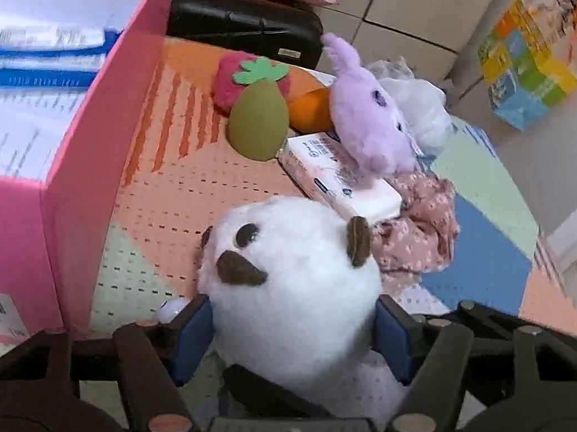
If you traced a finger across the picture starting from its left side, would it hit the purple plush after the green pear-shaped toy near [257, 120]?
yes
If the green pear-shaped toy near [257, 120] and the purple plush were both pushed leftward across the camera's view, which of the purple plush or the green pear-shaped toy near [257, 120] would be in the lead?
the green pear-shaped toy
Scanning upward from the bottom edge of the image, which of the blue packet near [22, 57] or the round white plush toy near [289, 277] do you hit first?
the round white plush toy
If a laser pointer's dot moved from the blue packet near [22, 57] to the round white plush toy near [289, 277] on a screen displaying this picture, would it travel right or left?
right
A person stands across from the camera looking straight at it. To that person, is the blue packet near [22, 57] on the left or right side of the round white plush toy near [289, 277]?
right
If you cropped rows off the bottom of the photo one at a time, which of the round white plush toy near [289, 277] or the purple plush would disappear first?
the round white plush toy
